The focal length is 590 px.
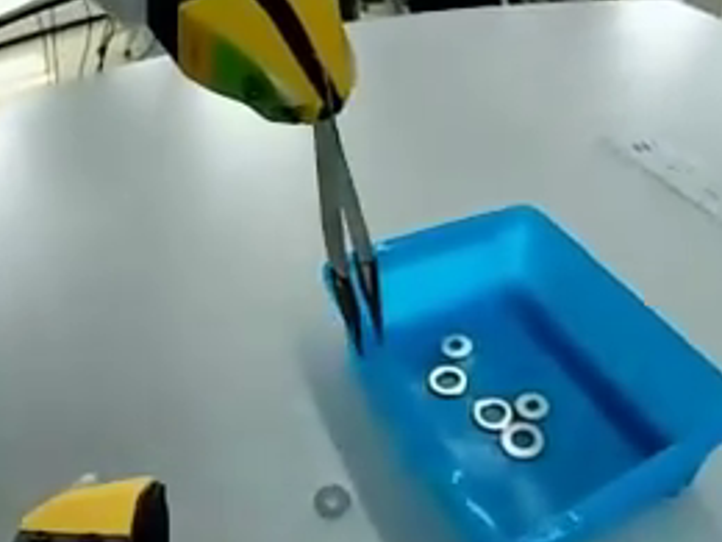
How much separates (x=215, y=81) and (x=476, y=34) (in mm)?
664

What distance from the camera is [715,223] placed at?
37.0cm

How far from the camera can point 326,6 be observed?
16.1 cm

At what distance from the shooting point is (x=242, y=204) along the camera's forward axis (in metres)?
0.42

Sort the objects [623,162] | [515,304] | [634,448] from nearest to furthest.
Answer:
[634,448] < [515,304] < [623,162]

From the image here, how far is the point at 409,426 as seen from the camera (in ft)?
0.76

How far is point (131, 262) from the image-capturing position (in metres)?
0.38

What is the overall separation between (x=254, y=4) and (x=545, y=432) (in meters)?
0.21

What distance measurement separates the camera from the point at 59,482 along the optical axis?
245 mm

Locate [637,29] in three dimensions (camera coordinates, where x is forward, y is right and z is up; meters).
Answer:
(0.775, 0.416, 0.374)

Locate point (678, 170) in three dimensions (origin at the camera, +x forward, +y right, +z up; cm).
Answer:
(42.8, 26.0, 8.1)

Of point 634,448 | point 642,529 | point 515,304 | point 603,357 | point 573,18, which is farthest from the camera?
point 573,18

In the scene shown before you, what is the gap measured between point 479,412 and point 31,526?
7.78 inches

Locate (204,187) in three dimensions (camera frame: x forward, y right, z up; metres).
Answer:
(0.446, -0.124, 0.063)

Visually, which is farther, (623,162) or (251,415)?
(623,162)

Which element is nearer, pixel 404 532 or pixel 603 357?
pixel 404 532

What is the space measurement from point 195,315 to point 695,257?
0.32 metres

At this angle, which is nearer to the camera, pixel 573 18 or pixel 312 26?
pixel 312 26

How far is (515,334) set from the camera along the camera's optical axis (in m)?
0.30

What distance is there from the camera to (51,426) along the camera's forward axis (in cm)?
27.1

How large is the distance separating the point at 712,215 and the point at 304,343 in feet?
1.01

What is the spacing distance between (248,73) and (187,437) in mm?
184

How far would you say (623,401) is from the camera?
25.6 centimetres
